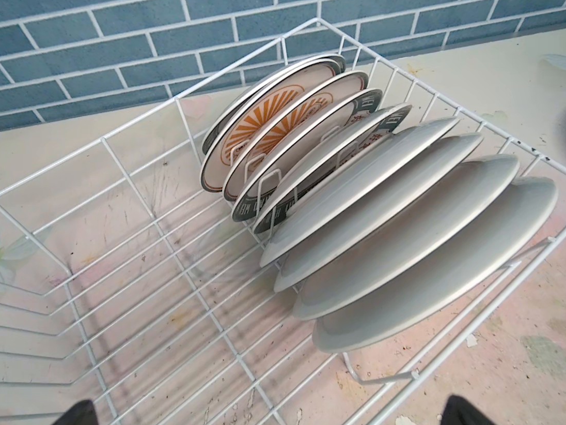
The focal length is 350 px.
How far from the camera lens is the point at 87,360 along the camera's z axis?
34.1cm

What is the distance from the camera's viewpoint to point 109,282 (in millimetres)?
383

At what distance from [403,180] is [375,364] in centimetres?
18.4

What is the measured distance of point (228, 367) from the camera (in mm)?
329

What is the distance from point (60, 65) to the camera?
1.618 ft

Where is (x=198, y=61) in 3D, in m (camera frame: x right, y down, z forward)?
(-0.133, -0.217, 0.532)

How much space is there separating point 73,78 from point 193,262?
349 mm

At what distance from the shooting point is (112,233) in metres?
0.416

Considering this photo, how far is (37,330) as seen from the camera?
35.9cm

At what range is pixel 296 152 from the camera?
280mm

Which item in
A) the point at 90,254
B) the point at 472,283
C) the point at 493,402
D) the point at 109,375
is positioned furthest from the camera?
the point at 90,254

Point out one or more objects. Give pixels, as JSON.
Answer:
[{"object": "white wire dish rack", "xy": [108, 141]}]

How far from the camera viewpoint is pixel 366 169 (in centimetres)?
23.4

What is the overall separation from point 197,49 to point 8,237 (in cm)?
34.8

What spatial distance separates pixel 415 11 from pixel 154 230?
48.7 cm

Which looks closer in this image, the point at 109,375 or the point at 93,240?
the point at 109,375

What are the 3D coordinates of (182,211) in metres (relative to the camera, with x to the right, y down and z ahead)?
(-0.127, 0.000, 0.428)

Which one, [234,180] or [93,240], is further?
[93,240]
